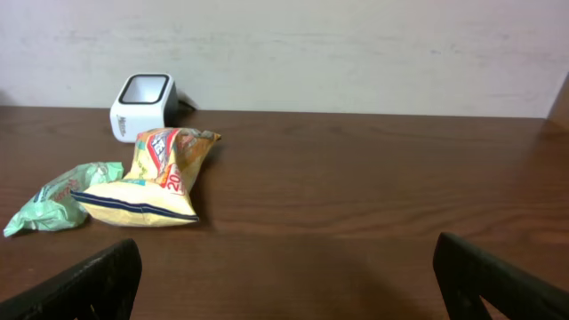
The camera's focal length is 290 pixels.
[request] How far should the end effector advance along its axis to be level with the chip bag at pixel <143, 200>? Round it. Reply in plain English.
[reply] That'd be 0.17 m.
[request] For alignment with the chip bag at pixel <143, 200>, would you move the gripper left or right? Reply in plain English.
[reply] Left, judging by the image.
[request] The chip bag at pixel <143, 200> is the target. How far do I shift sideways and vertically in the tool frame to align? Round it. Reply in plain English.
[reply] Move the gripper 0.14 m to the left and 0.09 m down.
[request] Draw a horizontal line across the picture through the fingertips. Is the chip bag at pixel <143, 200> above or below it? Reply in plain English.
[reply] The chip bag at pixel <143, 200> appears above the fingertips in the picture.
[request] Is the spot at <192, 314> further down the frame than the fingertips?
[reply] Yes.
